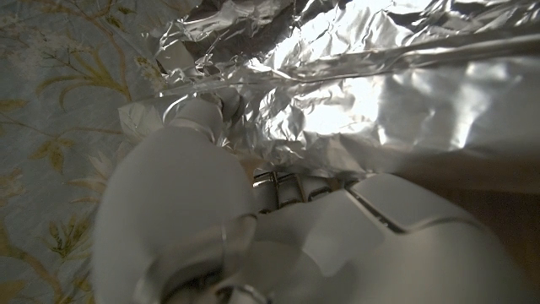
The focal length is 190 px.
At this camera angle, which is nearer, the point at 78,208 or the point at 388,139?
the point at 388,139

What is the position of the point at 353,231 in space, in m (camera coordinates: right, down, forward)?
(0.026, 0.021, 0.056)

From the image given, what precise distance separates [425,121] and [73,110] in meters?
0.487

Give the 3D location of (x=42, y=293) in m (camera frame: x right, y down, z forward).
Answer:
(-0.329, 0.185, 0.278)

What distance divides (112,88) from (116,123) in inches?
2.81

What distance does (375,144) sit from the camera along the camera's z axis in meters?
0.079

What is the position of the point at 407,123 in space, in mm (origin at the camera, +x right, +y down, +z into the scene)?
(56, -12, 74)

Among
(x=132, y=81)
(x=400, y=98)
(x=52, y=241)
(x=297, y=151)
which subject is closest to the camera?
(x=400, y=98)

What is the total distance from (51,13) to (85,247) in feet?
1.323

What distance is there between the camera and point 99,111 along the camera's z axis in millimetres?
361

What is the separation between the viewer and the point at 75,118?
0.335m

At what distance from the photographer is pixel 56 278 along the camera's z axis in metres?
0.288

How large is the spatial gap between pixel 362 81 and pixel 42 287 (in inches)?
18.47

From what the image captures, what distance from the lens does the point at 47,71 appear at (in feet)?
1.074

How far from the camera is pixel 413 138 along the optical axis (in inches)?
2.87

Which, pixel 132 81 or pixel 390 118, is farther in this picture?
pixel 132 81

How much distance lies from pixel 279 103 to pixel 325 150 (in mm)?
35

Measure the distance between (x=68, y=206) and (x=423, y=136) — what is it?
1.498 feet

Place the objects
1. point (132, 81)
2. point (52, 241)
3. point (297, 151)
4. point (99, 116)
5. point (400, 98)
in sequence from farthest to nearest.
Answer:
1. point (132, 81)
2. point (99, 116)
3. point (52, 241)
4. point (297, 151)
5. point (400, 98)

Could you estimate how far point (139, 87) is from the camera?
42.2cm

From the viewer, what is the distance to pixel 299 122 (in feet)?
0.319

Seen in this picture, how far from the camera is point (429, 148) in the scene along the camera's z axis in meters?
0.071

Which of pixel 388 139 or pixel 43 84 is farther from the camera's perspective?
pixel 43 84
